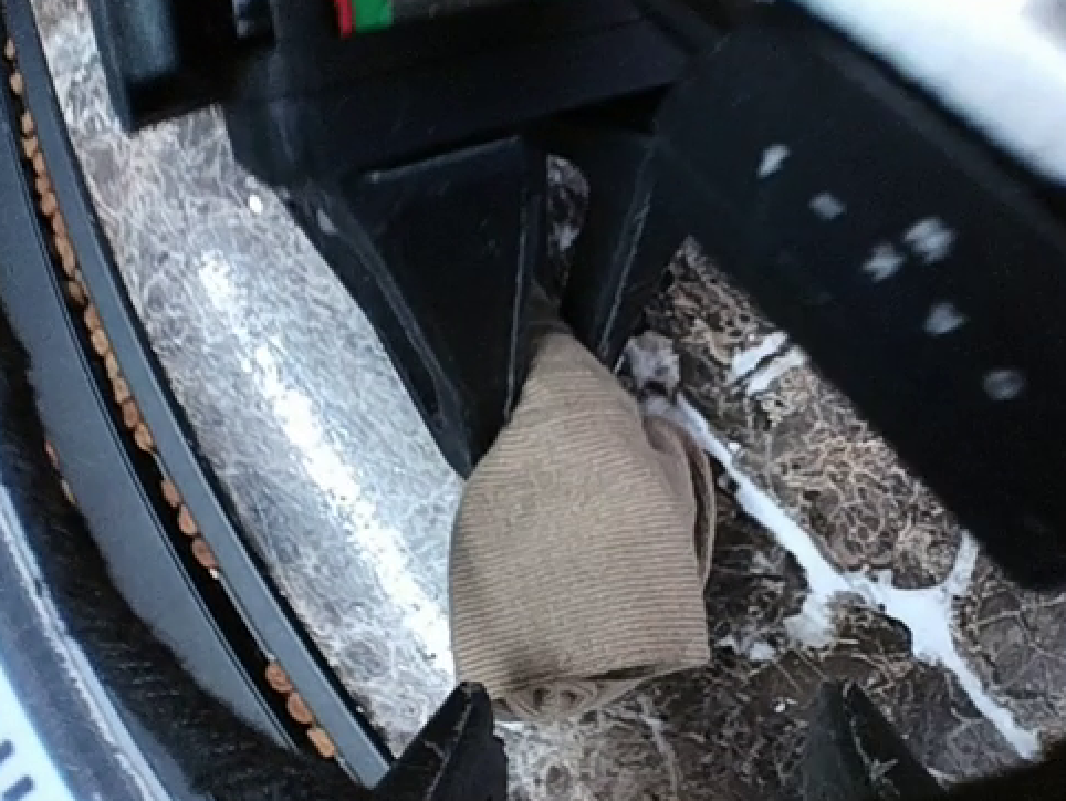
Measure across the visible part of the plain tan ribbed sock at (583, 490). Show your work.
True span: about 5.9 cm
Edges: (576, 713), (588, 352)
Span in pixels = sqrt((588 - 576)^2 + (713 - 352)^2) = 361 px
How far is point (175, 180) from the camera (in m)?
0.167
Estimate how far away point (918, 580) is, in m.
0.156
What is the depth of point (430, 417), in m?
0.129
